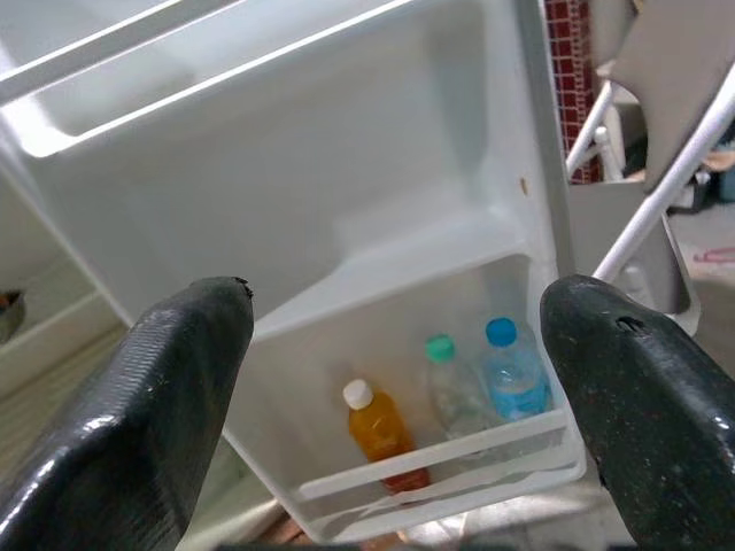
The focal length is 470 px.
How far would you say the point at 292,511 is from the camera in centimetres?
56.5

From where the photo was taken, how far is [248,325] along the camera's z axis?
0.094 meters

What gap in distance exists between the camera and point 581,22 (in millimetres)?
1196

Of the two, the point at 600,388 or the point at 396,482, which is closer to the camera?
the point at 600,388

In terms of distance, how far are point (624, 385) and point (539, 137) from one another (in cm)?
29.7

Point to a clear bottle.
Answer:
(513, 372)

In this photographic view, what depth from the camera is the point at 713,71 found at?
41.9 centimetres

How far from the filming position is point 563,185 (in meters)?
0.352

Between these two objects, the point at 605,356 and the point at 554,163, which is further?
the point at 554,163

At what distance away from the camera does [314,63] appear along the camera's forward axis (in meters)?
0.328

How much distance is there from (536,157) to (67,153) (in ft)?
1.125

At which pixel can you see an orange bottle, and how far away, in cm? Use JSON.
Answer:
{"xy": [381, 431], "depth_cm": 55.1}

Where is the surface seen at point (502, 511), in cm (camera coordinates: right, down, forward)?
(21.9, 39.7, 77.7)

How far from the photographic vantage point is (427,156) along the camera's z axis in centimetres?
39.4

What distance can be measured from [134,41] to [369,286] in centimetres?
24.8

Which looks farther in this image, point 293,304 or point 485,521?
point 485,521

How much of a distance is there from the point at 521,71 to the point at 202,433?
32.0 cm

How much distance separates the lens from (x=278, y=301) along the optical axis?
44.9cm

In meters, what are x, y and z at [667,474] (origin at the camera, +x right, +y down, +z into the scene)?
(0.041, 0.027, 0.063)
